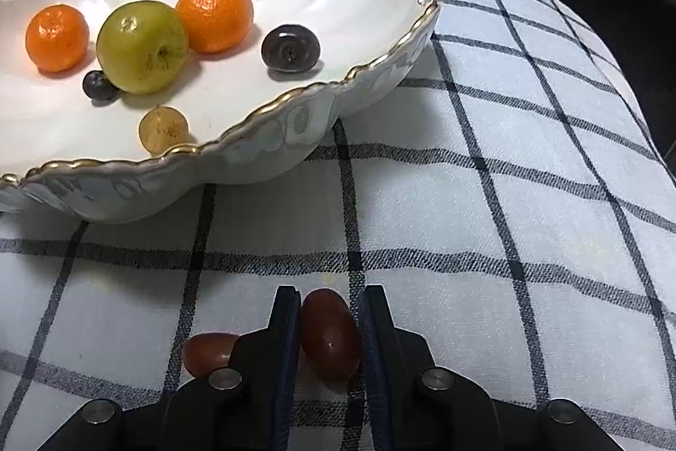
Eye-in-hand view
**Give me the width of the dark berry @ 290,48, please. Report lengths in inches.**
1.1

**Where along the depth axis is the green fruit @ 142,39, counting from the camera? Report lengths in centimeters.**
17.5

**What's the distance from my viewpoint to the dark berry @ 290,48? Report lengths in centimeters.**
19.5

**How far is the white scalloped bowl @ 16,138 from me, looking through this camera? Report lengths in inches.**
7.0

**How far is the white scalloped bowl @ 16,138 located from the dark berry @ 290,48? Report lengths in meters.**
0.153

